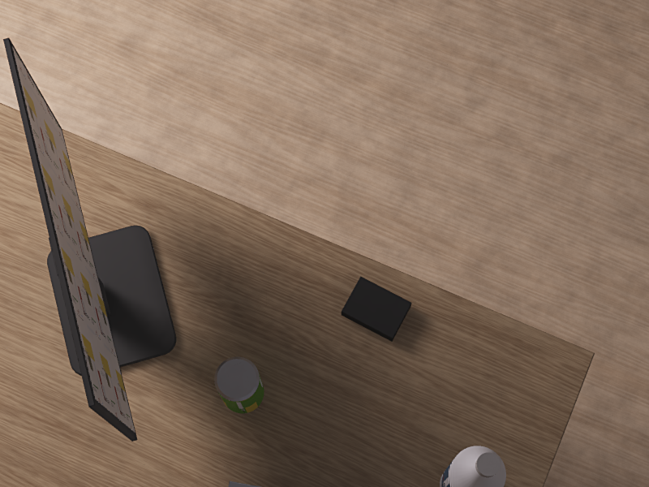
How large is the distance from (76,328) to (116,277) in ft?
1.54

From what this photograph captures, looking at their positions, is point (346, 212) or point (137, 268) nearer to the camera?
point (137, 268)

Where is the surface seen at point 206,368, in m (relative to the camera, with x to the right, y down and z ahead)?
(-0.185, 0.196, 1.859)

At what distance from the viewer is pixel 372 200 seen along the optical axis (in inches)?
102.60

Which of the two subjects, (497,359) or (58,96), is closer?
(497,359)

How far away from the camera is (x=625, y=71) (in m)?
2.69

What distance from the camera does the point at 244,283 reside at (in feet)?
6.23

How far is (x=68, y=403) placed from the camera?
1.84 meters

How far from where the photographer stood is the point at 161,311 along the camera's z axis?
1876mm

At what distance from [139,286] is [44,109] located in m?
0.34

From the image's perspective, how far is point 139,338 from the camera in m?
1.86

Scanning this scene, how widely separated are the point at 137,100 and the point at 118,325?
3.065 feet

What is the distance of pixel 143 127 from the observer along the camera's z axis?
104.83 inches

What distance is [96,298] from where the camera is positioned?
168.4cm

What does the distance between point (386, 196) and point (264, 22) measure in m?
0.51

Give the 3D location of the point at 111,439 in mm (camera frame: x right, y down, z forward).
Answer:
(-328, 302, 1828)

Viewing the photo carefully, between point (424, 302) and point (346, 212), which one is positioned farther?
point (346, 212)
